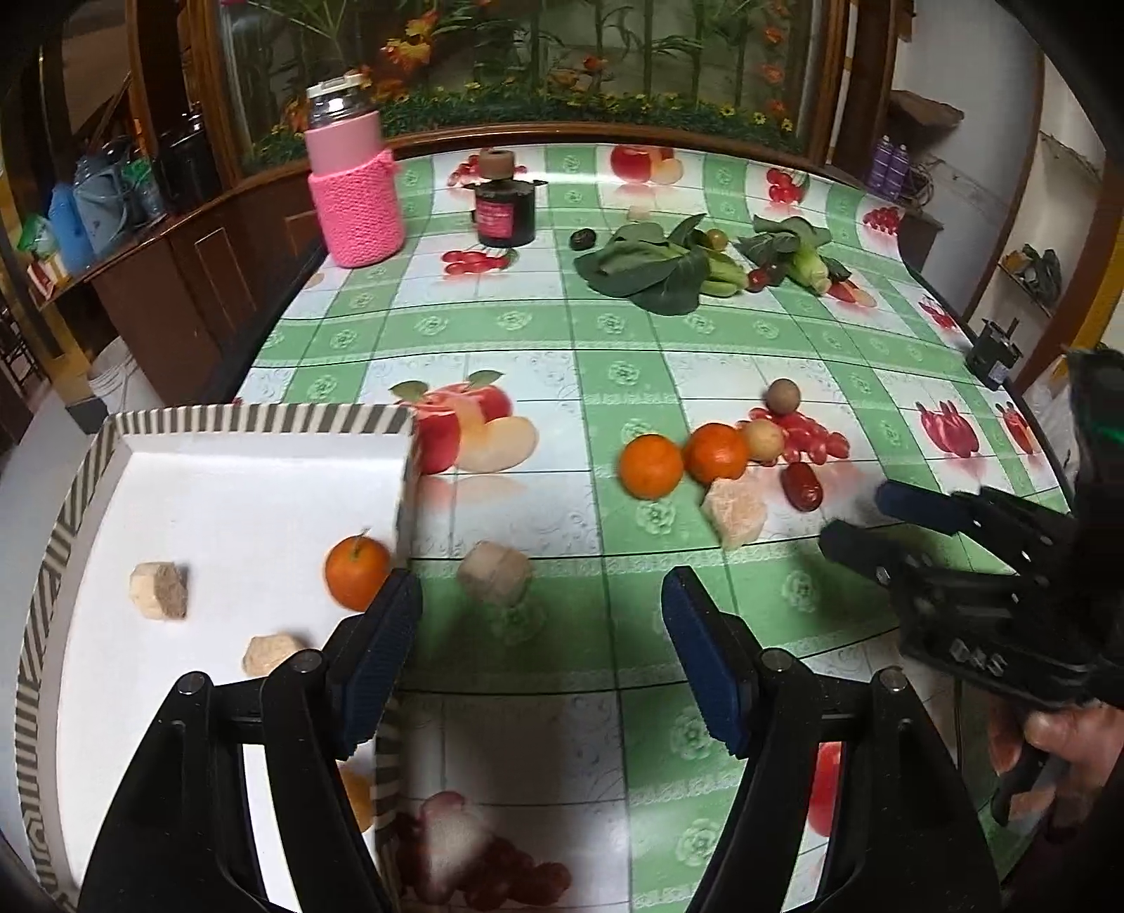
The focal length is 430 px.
If the image were flipped horizontally, which would be further left, the orange located at 650,467 or the pink-sleeved bottle located at 353,166?
The orange
If I add a logo on one half, which half makes it overlap the pink-sleeved bottle located at 353,166, right or left?
Left
